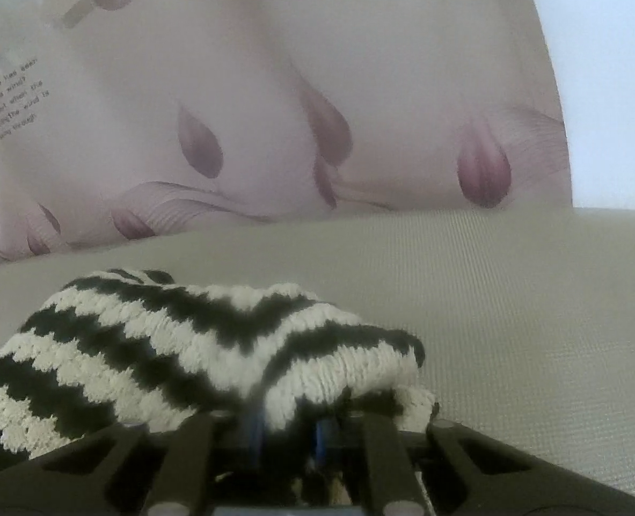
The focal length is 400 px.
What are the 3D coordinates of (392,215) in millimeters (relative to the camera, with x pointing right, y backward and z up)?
(78, -410, 46)

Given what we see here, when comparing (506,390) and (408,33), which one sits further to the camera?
(408,33)

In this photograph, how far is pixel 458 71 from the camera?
332mm

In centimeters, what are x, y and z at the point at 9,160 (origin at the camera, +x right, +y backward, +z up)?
(-48.2, -48.2, 17.3)

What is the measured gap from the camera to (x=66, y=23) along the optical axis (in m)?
0.349

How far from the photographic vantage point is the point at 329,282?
32.8cm

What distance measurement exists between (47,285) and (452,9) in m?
0.587

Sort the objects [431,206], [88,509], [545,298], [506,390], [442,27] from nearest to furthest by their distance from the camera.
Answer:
[88,509] → [506,390] → [545,298] → [442,27] → [431,206]

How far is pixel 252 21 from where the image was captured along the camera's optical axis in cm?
34.8

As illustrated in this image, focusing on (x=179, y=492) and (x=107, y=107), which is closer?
(x=179, y=492)

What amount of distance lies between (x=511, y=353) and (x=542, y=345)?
2.4cm

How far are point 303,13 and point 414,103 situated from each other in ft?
0.434

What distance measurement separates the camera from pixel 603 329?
217 millimetres

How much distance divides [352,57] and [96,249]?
17.32 inches

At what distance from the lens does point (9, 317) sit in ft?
1.361

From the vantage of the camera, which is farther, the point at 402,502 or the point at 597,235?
the point at 597,235

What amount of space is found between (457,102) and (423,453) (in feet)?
1.159

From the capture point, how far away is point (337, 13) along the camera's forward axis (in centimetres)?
30.6

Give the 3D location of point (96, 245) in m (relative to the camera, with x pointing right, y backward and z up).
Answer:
(-0.332, -0.536, 0.025)

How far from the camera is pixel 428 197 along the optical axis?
414 mm

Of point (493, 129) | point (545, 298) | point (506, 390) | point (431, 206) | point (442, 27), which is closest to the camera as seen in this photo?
point (506, 390)

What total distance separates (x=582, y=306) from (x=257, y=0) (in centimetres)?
39.0

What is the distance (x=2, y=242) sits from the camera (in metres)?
0.611
